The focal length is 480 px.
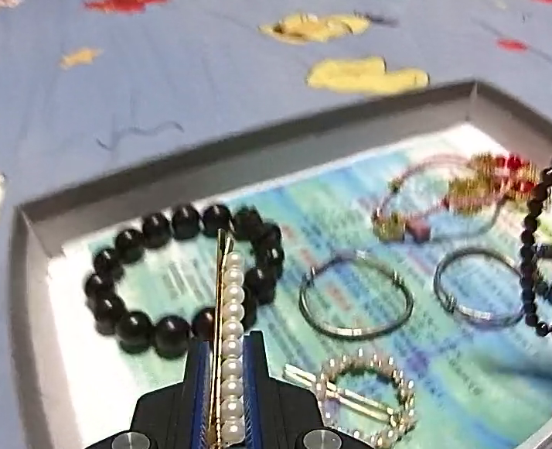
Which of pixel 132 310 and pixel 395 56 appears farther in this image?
pixel 395 56

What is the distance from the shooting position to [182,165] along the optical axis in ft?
0.75

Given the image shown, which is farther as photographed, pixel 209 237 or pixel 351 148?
pixel 351 148

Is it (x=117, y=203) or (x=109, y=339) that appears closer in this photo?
(x=109, y=339)

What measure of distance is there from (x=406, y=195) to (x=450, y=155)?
0.06m

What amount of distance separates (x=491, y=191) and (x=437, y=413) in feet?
0.48

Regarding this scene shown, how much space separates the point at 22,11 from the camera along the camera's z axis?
0.59 metres

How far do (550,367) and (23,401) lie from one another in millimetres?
199

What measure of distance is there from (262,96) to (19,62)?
0.910 feet

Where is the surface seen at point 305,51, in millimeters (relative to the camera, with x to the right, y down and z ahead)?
(29, -158, 417)

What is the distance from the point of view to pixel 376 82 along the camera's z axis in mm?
361

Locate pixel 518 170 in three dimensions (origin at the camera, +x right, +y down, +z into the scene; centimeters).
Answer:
(14.8, -3.3, 26.2)

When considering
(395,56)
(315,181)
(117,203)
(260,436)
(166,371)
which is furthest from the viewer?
(395,56)

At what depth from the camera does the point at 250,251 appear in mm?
219

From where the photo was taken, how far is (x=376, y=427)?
0.509ft

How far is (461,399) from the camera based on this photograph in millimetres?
162

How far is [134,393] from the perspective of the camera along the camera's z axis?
0.537 feet

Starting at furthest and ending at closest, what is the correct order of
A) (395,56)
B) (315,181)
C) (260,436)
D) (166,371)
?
1. (395,56)
2. (315,181)
3. (166,371)
4. (260,436)

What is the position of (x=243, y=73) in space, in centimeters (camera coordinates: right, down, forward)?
(-2.5, -12.4, 37.8)

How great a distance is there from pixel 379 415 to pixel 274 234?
94 millimetres

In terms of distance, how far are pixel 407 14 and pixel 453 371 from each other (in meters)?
0.48

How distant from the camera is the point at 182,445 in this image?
0.08m

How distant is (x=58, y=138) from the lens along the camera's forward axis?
0.995 feet
